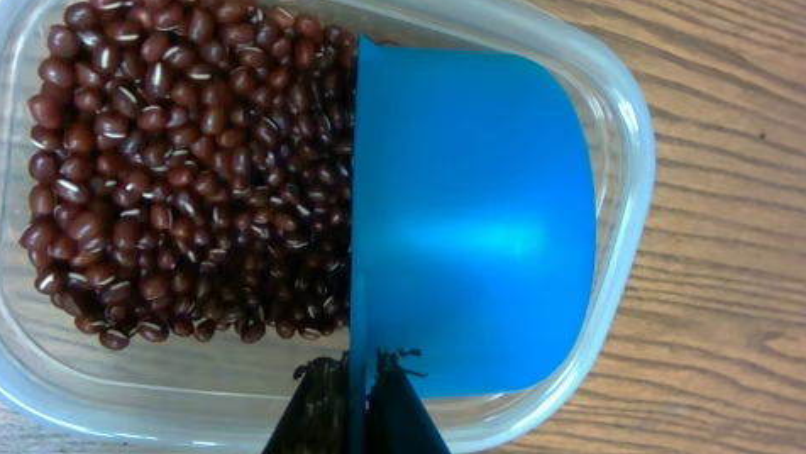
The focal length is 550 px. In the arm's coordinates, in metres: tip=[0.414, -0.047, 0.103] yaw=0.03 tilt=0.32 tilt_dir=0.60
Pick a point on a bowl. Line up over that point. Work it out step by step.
Bowl: at (90, 382)
Going straight down, the gripper lands at: (305, 248)
Error right in the image ≈ -0.055 m
Error up in the image ≈ -0.017 m
Image right, in the arm's axes = (cos(yaw), sin(yaw)) = (cos(0.03), sin(0.03)) = (1.000, 0.030)
Image up, in the arm's axes = (-sin(yaw), cos(yaw)) = (-0.030, 1.000)
Move = error right · image right + error up · image up = -0.055 · (1.000, 0.030) + (-0.017) · (-0.030, 1.000) = (-0.054, -0.019) m
New position = tip + move = (0.414, -0.047) + (-0.054, -0.019) = (0.360, -0.066) m
Distance to move = √((-0.054)² + (-0.019)²) = 0.057 m
Lined up already (within 0.02 m)? 0.057 ≥ 0.02, so no
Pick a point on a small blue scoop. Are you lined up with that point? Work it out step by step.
Small blue scoop: at (473, 204)
Going straight down, the gripper lands at: (305, 248)
Error right in the image ≈ 0.024 m
Error up in the image ≈ 0.028 m
Image right, in the arm's axes = (cos(yaw), sin(yaw)) = (cos(0.03), sin(0.03)) = (1.000, 0.030)
Image up, in the arm's axes = (-sin(yaw), cos(yaw)) = (-0.030, 1.000)
Move = error right · image right + error up · image up = 0.024 · (1.000, 0.030) + 0.028 · (-0.030, 1.000) = (0.023, 0.029) m
New position = tip + move = (0.414, -0.047) + (0.023, 0.029) = (0.437, -0.018) m
Distance to move = √(0.023² + 0.029²) = 0.037 m
Lined up (within 0.02 m)? 0.037 ≥ 0.02, so no
